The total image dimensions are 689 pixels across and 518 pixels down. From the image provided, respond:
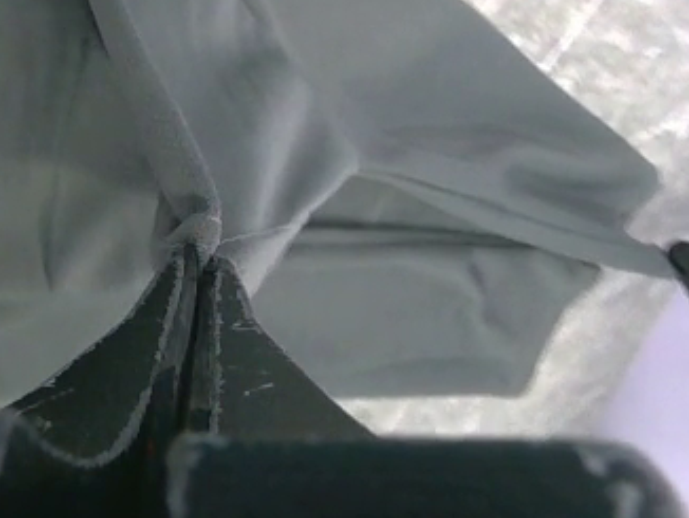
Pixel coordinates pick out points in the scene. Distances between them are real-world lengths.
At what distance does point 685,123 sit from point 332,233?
366 mm

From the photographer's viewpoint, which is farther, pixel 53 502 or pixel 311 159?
pixel 311 159

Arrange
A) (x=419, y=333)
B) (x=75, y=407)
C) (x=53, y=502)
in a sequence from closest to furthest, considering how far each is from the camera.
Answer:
1. (x=53, y=502)
2. (x=75, y=407)
3. (x=419, y=333)

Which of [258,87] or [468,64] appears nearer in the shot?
[258,87]

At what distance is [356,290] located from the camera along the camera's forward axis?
43.7cm

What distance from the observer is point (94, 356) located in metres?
0.095

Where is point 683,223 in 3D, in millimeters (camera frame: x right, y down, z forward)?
(288, -33, 749)

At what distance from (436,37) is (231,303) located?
0.930 ft

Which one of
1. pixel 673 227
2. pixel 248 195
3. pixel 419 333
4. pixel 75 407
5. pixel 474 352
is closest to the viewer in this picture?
pixel 75 407

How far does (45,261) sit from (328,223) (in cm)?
14.9

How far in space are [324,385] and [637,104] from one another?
28.6cm

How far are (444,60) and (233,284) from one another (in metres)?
0.282

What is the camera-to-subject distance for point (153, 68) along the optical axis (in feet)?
0.762

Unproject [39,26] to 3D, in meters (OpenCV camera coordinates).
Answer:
(-0.095, -0.072, 0.244)

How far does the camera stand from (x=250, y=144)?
0.850ft

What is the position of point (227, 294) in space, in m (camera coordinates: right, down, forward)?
(-0.017, 0.005, 0.121)

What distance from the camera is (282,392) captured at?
88 mm

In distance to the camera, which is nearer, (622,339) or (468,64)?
(468,64)

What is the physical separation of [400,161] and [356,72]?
0.055 meters

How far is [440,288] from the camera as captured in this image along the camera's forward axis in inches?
19.09

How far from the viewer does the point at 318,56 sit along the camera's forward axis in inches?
13.01

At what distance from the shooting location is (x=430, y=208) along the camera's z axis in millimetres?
444

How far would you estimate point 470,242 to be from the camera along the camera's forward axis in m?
0.487
